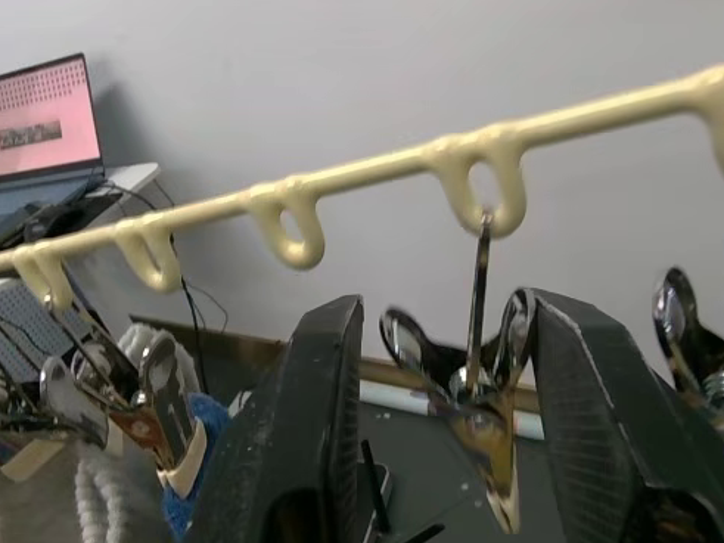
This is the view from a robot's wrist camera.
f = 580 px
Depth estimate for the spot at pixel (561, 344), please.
85 millimetres
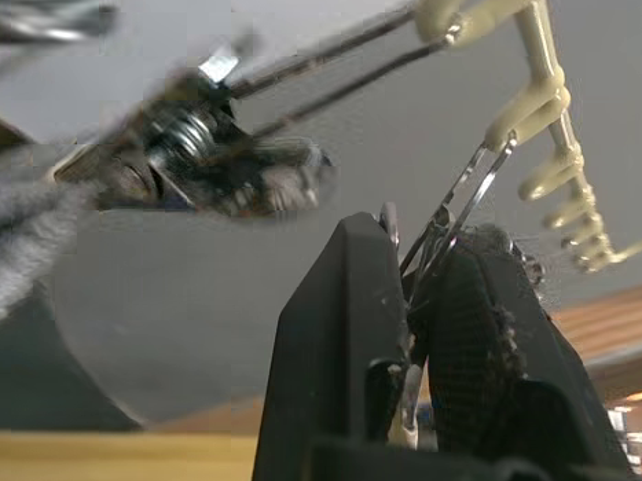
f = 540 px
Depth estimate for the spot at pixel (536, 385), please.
62 millimetres
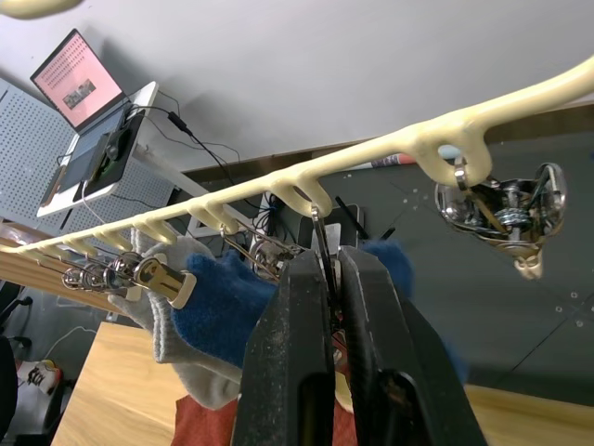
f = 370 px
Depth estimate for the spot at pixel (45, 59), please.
1257 millimetres
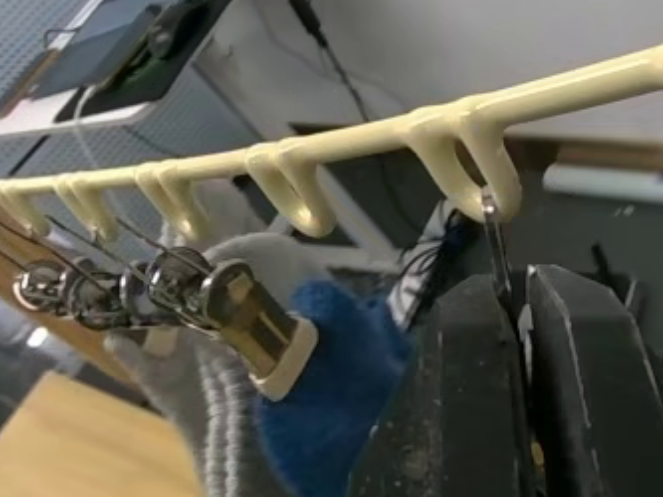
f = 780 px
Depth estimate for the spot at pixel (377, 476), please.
68 millimetres
